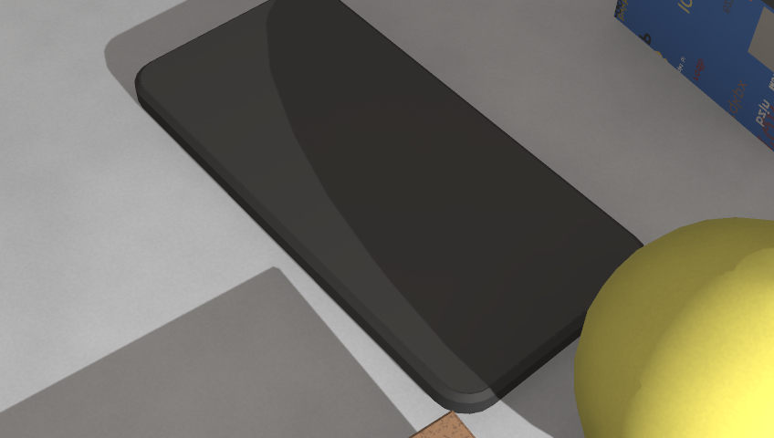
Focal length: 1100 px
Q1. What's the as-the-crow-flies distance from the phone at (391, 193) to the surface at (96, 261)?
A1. About 7.8 centimetres apart.

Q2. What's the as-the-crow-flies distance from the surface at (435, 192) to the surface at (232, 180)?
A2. About 5.4 centimetres apart.

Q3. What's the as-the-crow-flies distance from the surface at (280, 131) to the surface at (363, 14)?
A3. About 6.3 centimetres apart.

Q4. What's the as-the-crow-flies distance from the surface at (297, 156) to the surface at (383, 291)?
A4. About 5.0 centimetres apart.

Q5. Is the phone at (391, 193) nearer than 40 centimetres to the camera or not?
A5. Yes.

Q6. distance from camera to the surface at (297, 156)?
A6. Close to 29.5 centimetres.

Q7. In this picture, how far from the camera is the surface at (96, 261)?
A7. Roughly 28.3 centimetres.

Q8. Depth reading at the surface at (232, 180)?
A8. It's roughly 29.0 centimetres from the lens.

